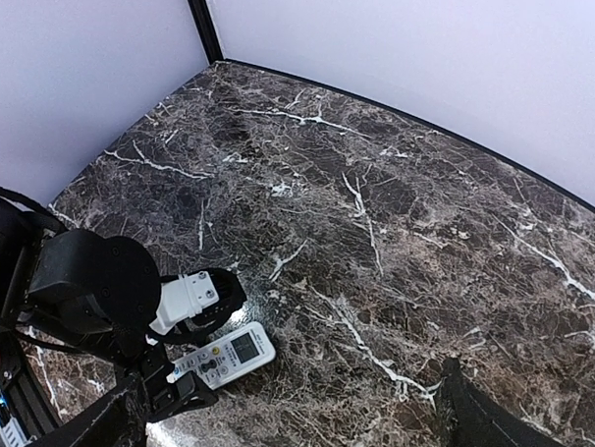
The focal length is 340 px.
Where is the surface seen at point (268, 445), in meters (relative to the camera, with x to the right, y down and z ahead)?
(-0.029, 0.233, 0.300)

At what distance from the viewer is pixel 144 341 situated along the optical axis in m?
0.25

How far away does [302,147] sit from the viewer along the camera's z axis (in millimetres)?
528

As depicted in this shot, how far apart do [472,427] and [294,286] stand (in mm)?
335

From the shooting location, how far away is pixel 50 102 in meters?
0.50

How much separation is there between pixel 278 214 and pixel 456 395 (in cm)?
39.2

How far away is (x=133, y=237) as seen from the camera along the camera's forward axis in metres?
0.47

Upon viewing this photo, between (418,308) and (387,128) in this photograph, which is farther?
(387,128)

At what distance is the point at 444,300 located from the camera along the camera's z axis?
36.4cm

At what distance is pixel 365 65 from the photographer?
54.9cm

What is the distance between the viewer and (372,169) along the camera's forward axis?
486 mm

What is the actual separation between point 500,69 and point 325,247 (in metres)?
0.36

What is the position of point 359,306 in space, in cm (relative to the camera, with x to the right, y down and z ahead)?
(7.2, 9.5, 37.6)

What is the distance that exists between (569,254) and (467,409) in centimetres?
44.6

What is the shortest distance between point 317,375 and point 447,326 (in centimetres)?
15.7

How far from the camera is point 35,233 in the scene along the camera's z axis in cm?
19.3

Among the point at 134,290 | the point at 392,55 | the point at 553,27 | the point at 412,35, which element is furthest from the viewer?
the point at 392,55

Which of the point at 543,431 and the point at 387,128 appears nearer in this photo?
the point at 543,431

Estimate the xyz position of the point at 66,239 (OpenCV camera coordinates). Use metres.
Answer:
(-0.133, 0.009, 0.162)

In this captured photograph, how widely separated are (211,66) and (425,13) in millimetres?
514

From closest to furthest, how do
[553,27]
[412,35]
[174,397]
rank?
[174,397] < [553,27] < [412,35]

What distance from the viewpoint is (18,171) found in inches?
19.56
